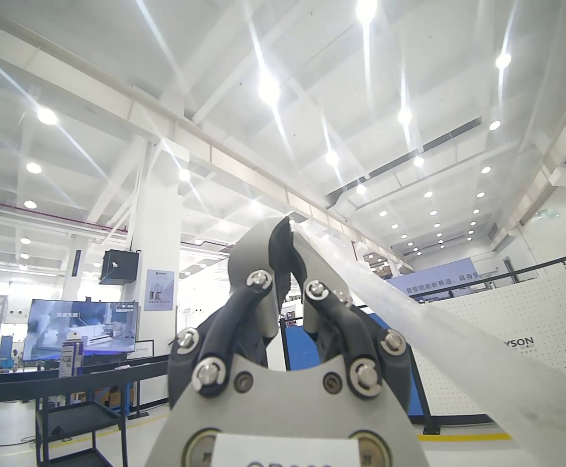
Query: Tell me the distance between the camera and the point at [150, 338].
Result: Its depth is about 344 cm.
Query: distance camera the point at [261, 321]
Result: About 8 cm from the camera.
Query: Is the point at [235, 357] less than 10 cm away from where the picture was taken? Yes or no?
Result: Yes
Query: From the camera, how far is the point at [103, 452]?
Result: I'd estimate 190 cm.
